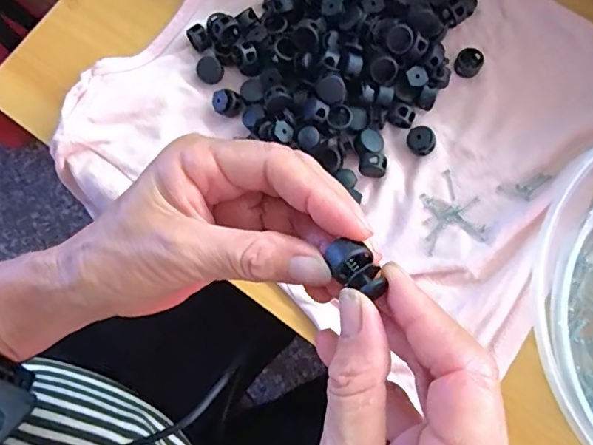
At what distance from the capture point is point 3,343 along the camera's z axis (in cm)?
24.9

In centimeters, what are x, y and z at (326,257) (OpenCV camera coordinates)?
(1.1, 1.3, 18.5)

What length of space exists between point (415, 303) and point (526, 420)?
0.177m

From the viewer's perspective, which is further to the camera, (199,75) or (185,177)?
(199,75)

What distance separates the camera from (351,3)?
307 mm

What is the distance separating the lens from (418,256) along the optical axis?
0.299 metres

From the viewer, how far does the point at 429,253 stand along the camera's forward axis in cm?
29.9

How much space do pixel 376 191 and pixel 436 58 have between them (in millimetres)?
89

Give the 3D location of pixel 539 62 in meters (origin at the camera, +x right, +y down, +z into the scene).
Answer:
(0.160, -0.105, 0.326)

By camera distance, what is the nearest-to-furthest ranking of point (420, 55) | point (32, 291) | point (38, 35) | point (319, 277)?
point (319, 277)
point (32, 291)
point (420, 55)
point (38, 35)

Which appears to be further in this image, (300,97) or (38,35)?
(38,35)

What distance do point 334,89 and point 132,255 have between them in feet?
0.519

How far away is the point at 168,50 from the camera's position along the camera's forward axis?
34.2 cm

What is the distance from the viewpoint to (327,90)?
294 mm

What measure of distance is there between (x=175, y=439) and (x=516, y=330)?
0.808 feet

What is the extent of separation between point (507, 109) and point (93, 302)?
0.271m

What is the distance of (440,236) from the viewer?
0.992 feet

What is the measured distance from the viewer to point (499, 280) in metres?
0.291

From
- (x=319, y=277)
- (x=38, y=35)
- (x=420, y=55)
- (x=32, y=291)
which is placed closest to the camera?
(x=319, y=277)

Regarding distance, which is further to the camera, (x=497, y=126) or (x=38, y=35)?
(x=38, y=35)

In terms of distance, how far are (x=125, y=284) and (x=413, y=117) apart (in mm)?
200

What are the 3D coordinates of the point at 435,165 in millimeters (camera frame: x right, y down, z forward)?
(87, -36, 312)

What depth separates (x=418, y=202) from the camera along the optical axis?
30.7cm
